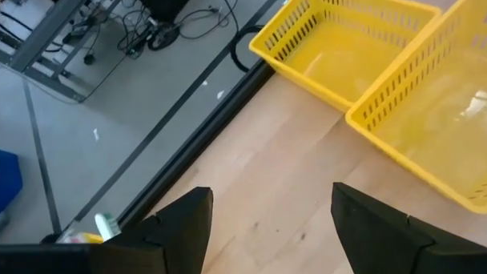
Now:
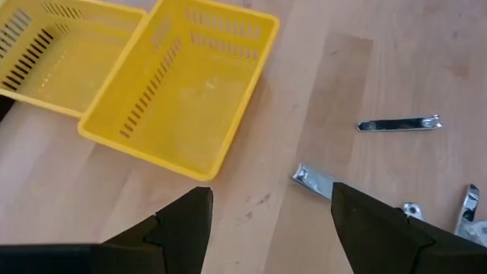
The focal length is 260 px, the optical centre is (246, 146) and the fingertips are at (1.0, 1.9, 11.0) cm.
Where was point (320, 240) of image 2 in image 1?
out of view
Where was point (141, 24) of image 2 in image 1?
[432, 23]
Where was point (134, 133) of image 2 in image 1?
[375, 128]
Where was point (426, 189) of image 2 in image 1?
out of view
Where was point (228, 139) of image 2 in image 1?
out of view
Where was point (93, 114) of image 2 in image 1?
[360, 106]
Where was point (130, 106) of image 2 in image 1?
[386, 103]
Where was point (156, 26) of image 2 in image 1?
[446, 25]
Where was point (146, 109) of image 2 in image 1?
[394, 109]
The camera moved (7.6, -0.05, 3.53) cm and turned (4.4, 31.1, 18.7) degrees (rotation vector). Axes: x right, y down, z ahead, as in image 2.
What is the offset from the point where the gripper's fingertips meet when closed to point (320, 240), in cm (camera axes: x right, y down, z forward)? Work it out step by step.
Same point in image 1: out of view, so can't triangulate
Depth ~ 20.5 cm
Right of the camera = (x - centre x) * depth / focal length = (320 - 246) * 20.5 / 260 = 5.8 cm
Down from the camera = (y - centre y) * depth / focal length = (240 - 146) * 20.5 / 260 = 7.4 cm
Offset = (right, down, depth) - fingertips = (5.8, 7.4, 20.5) - (1.0, 1.9, 11.0) = (4.8, 5.5, 9.5) cm
Would closing now pinch that exact spot? no
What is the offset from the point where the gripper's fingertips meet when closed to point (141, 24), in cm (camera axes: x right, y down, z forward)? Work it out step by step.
Same point in image 1: (432, 23)
Lens distortion: small
Corrected for the turn = (432, 23) rotated by (-4.4, -31.1, -18.7) degrees = (231, 41)
Shift in x = 231 - 141 = 90 px
Pixels from centre = 231 - 246 = -15 px
Depth = (focal length * move right - pixels from centre * move ahead) / shift = (260 * 7.6 - (-15) * 3.53) / 90 = (1976 - (-52.95)) / 90 = 2028.95 / 90 = 22.5 cm
Right of the camera = (x - centre x) * depth / focal length = (141 - 246) * 22.5 / 260 = -9.1 cm
Down from the camera = (y - centre y) * depth / focal length = (24 - 146) * 22.5 / 260 = -10.6 cm
Offset = (right, down, depth) - fingertips = (-9.1, -10.6, 22.5) - (1.0, 1.9, 11.0) = (-10.1, -12.5, 11.5) cm
Would closing now pinch that exact spot? no
